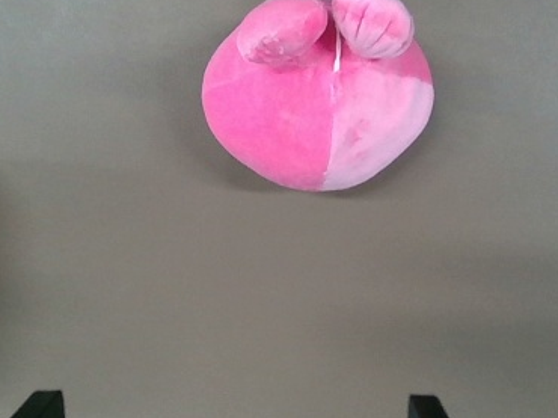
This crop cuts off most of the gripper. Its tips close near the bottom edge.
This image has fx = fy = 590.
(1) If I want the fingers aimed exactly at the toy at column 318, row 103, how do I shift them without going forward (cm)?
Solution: 3.9 right, 9.6 up
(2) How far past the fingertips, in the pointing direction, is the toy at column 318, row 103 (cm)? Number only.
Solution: 24.9
